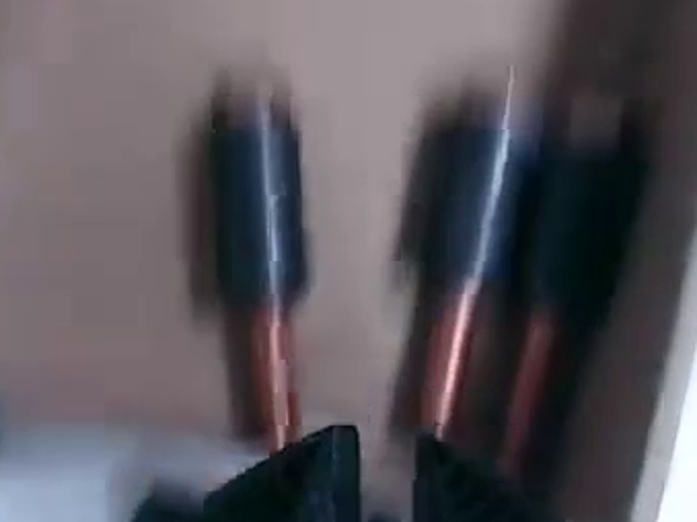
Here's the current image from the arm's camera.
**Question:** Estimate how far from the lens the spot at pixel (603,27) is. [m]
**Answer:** 0.195 meters.

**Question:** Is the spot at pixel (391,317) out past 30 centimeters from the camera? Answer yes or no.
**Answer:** No.

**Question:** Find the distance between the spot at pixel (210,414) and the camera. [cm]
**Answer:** 19.0 centimeters.

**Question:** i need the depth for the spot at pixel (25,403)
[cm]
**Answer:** 19.4 centimeters.

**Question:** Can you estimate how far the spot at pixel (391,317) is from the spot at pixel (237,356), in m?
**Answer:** 0.033 meters.

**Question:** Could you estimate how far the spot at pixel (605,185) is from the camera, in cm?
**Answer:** 17.2 centimeters.

